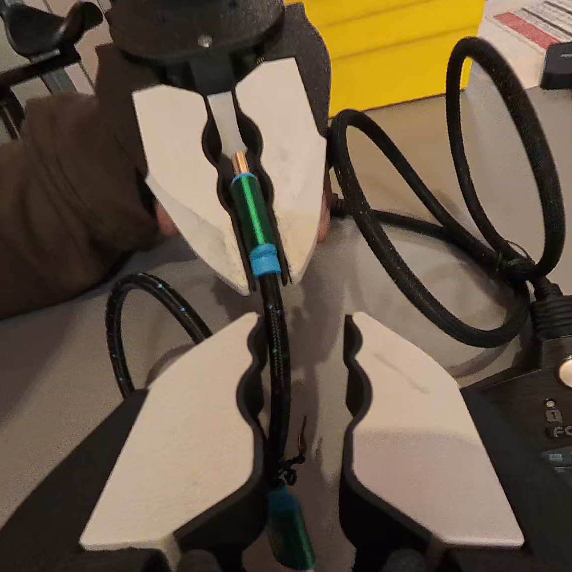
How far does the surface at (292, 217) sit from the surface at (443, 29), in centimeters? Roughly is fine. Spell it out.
thirty-one centimetres
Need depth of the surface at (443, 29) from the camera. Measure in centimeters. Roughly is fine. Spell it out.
thirty-six centimetres
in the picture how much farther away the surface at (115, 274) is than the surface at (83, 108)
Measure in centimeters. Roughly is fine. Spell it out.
five centimetres
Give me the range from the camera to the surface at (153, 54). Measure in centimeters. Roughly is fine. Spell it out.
eighteen centimetres
